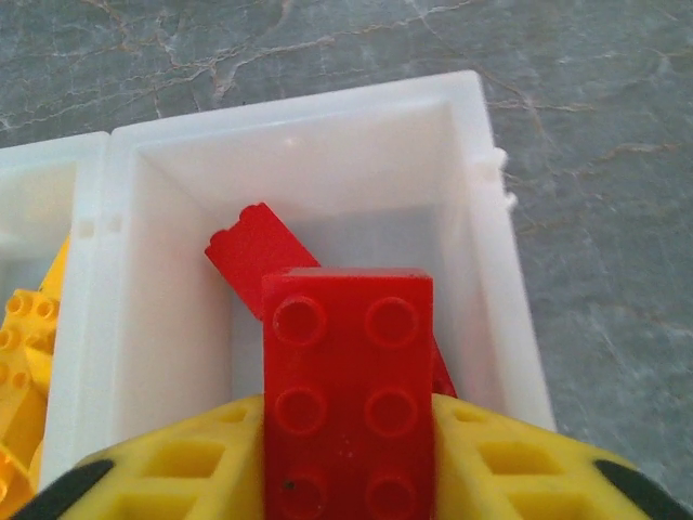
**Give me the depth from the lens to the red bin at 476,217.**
The camera sees the red bin at 476,217 at a depth of 0.116 m.

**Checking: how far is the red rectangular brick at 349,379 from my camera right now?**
The estimated depth of the red rectangular brick at 349,379 from the camera is 0.077 m.

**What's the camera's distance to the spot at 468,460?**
From the lens, the spot at 468,460 is about 0.064 m away.

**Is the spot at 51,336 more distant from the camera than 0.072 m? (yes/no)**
Yes

